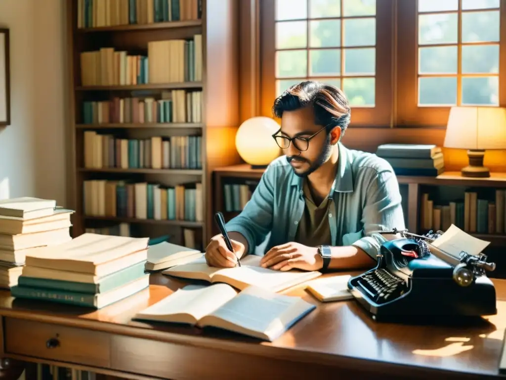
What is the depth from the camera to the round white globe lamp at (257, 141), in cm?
362.7
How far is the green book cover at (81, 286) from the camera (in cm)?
173.5
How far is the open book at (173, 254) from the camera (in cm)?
222.1
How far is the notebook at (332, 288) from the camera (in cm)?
182.9
